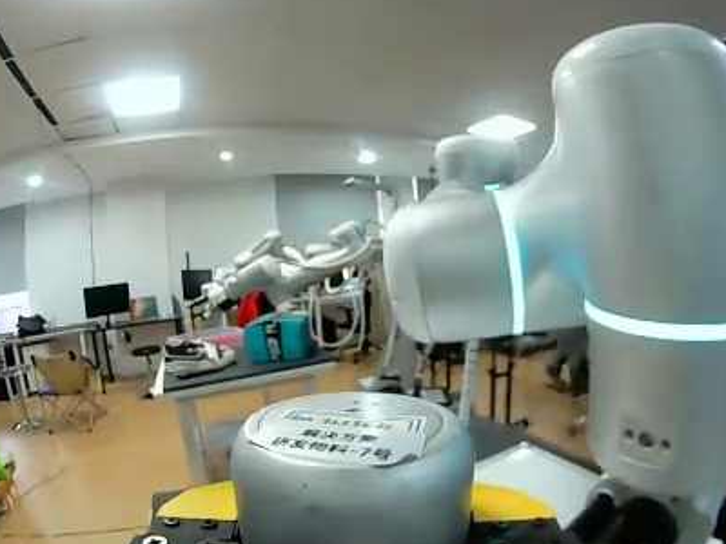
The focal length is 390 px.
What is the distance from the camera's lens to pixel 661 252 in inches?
3.99

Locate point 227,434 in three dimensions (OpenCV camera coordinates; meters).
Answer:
(-0.813, 0.950, 2.043)

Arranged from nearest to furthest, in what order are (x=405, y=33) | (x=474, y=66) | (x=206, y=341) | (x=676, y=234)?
(x=676, y=234), (x=206, y=341), (x=405, y=33), (x=474, y=66)

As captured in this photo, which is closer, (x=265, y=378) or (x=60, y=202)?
(x=265, y=378)

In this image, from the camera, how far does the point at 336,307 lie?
4.562 m

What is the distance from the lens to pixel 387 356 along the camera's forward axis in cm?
230.1

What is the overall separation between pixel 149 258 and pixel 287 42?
328.4 centimetres

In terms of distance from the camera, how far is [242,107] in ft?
10.441

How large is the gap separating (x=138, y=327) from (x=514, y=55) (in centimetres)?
474.6

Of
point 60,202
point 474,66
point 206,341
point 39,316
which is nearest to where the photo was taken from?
point 206,341

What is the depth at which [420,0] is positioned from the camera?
1.872 metres

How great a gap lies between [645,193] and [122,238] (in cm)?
515.9

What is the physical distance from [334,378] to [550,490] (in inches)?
129.40

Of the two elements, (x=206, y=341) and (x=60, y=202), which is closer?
(x=206, y=341)

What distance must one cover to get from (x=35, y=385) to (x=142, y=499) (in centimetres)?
250.7

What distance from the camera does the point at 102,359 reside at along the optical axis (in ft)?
12.878

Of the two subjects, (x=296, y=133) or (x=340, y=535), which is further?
(x=296, y=133)

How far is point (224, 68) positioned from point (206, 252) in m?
2.778

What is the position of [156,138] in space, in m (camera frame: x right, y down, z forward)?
(-1.977, -1.356, 3.205)

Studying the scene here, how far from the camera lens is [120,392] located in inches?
138.22

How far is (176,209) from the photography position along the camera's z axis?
4.538m

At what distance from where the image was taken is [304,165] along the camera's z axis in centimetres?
493.6

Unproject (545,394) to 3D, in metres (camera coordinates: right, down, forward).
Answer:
(1.497, 0.964, 2.771)
